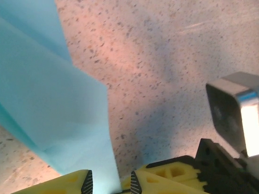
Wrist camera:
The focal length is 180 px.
[request] How far across, left or right, is the paper at pixel column 53, row 102 from the jaws?
[reply] Left: 1.5in.
[request] How far apart are the fingertips and the grey square-cornered housing at pixel column 233, row 112?
[reply] 3.1in.
[request] Should the arm shift up or down, in the image from its camera, to be aimed at the paper at pixel column 53, row 102?
[reply] Up.
[request] How far is it, along the gripper's heading, from the fingertips to the paper at pixel column 53, row 102?
[reply] 1.4in.
